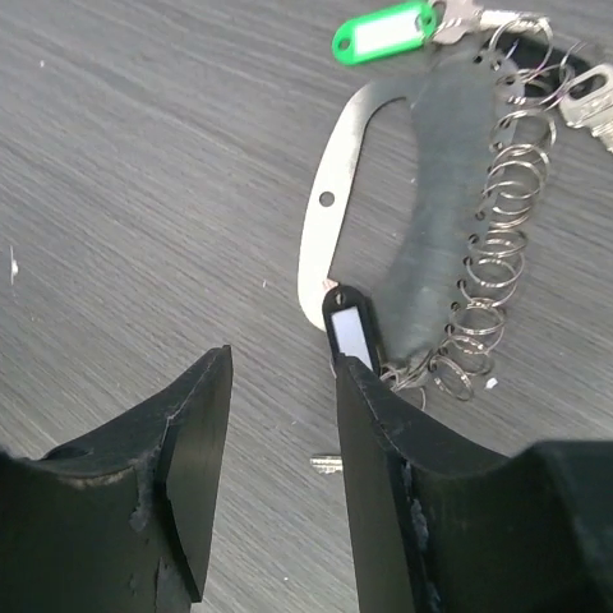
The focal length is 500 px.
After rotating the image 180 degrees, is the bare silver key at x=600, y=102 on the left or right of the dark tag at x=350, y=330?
left
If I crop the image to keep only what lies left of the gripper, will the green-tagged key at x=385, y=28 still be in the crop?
no
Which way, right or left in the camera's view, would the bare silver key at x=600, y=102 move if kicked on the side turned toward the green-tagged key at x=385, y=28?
right
